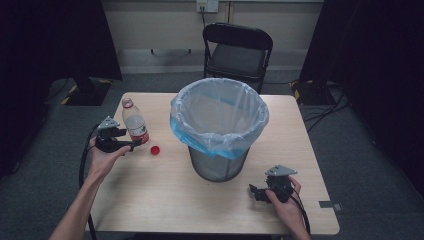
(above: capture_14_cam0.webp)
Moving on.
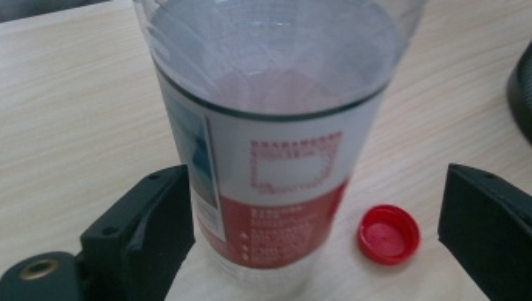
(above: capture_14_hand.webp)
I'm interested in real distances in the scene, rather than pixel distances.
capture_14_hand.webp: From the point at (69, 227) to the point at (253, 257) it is 11.9 cm.
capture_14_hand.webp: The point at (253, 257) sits 13.1 cm from the camera.
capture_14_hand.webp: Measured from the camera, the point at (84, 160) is 21.8 cm away.
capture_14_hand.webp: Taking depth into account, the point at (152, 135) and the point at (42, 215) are 7.7 cm apart.
